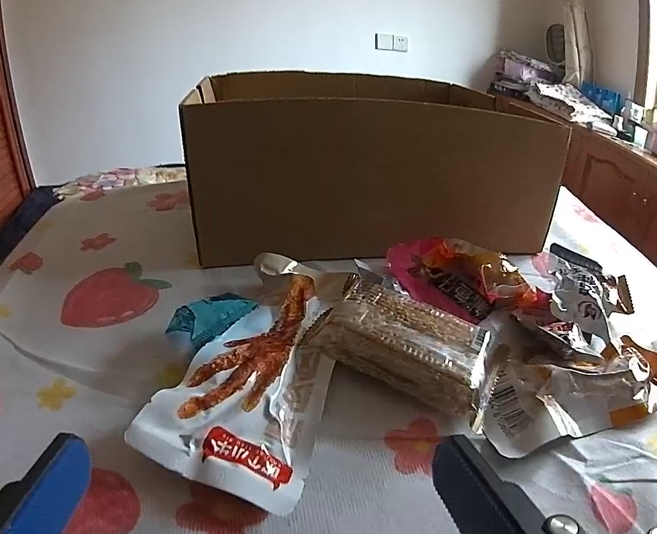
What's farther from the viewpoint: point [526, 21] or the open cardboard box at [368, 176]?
Probably point [526, 21].
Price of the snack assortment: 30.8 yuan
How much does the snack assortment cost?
30.8 yuan
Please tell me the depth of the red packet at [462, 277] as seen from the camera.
It's 25.8 cm away.
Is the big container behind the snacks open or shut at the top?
It is open at the top.
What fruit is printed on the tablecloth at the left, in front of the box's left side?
a strawberry
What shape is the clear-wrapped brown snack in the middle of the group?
a rectangular block
